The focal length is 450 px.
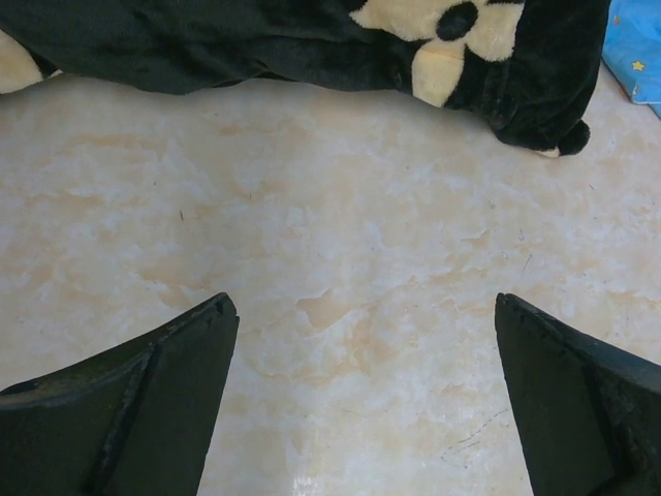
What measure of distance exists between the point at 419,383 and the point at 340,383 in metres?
0.064

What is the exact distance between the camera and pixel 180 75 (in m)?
0.319

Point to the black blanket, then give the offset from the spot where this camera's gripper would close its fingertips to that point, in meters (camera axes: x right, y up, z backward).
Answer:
[282, 42], offset (-0.044, 0.158, -0.155)

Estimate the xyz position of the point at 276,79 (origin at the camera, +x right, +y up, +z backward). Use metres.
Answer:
(-0.046, 0.146, -0.391)

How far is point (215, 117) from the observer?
381mm

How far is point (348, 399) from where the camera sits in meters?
0.347

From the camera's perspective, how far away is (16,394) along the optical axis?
7.6 centimetres

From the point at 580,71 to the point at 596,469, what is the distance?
13.38 inches

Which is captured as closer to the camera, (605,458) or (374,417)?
(605,458)

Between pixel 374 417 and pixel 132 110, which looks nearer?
pixel 374 417

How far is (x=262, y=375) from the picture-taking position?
0.346 m

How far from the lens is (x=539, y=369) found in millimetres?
109

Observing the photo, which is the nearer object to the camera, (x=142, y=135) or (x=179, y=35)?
(x=179, y=35)

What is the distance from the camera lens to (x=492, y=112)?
1.099ft

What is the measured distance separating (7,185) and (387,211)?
0.296 m

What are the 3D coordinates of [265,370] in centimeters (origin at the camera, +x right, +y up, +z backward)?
(-4.9, -9.4, -34.6)

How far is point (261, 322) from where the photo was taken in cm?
35.3

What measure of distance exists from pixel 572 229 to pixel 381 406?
9.24 inches
